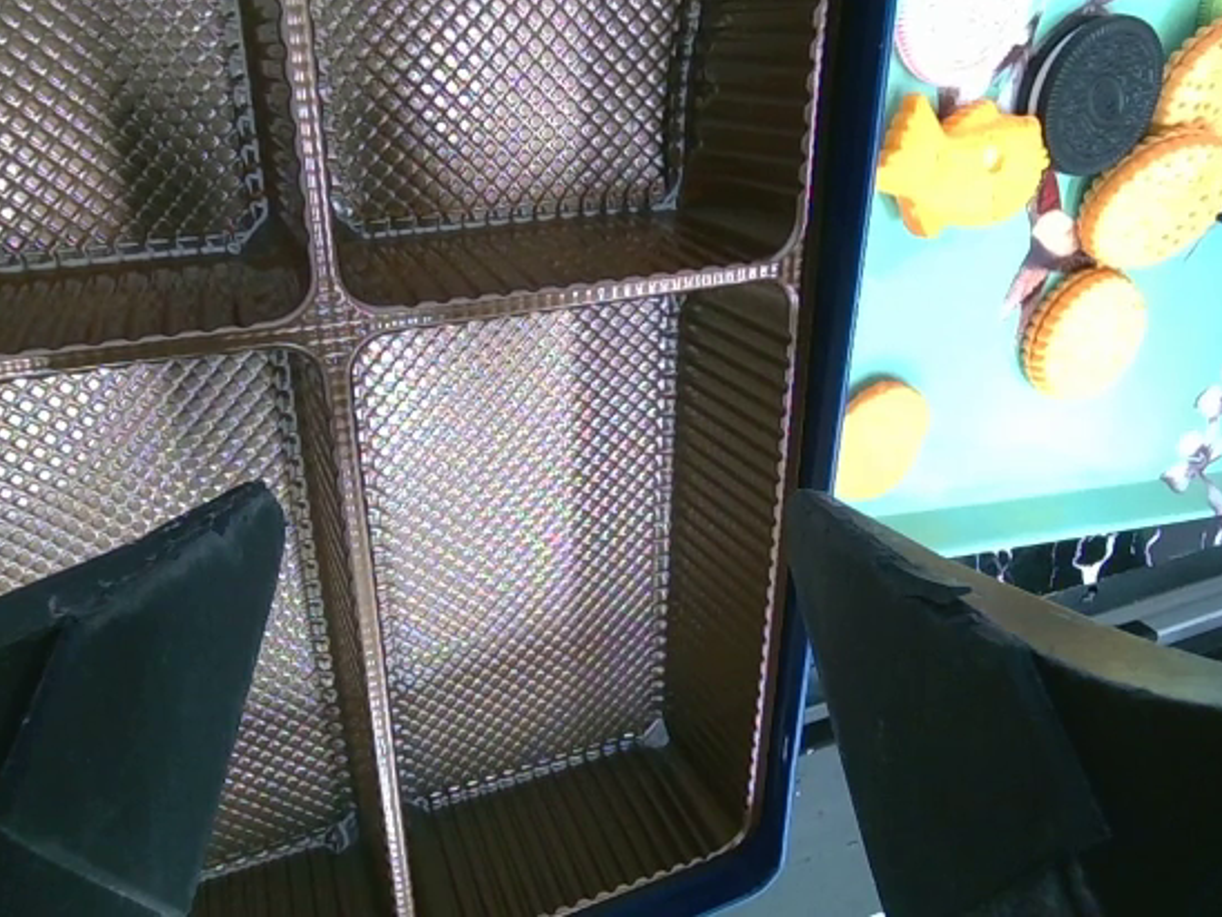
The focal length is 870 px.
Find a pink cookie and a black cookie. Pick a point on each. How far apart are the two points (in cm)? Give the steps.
Pink cookie: at (964, 7), depth ≈ 23.7 cm
Black cookie: at (1093, 79), depth ≈ 25.3 cm
Difference across the image ≈ 4.8 cm
Depth difference = 25.3 − 23.7 = 1.6 cm
Total distance = √(difference across the image² + depth difference²) = √(4.8² + 1.6²) = 5.1 cm
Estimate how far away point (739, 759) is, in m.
0.246
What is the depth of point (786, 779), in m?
0.232
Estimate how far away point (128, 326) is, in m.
0.150
